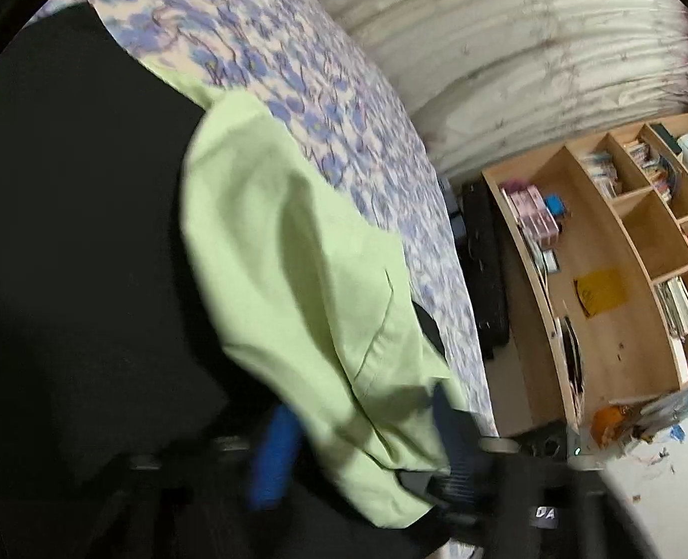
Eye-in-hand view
Q: Which is farther out, the spot at 463,341 or the spot at 167,152?
A: The spot at 463,341.
Q: How far is the spot at 301,399 from me, looking through this camera? Roughly is fine. Don't use digits.
A: Thirteen centimetres.
Q: what is distance of the spot at 458,224 to the camera
Roughly is fine. Don't use digits.
A: One hundred thirty-three centimetres.
Q: Find the depth of the spot at 496,210. Roughly is fine. Don't use digits.
A: One hundred twenty-five centimetres.
Q: Work out how far the spot at 479,278 is from the camera's viewpoint. Roughly is fine. Don't use digits.
A: One hundred sixteen centimetres.
Q: What depth would a depth sensor at the camera report for the spot at 598,147? Roughly is fine. Don't use digits.
A: One hundred seven centimetres.
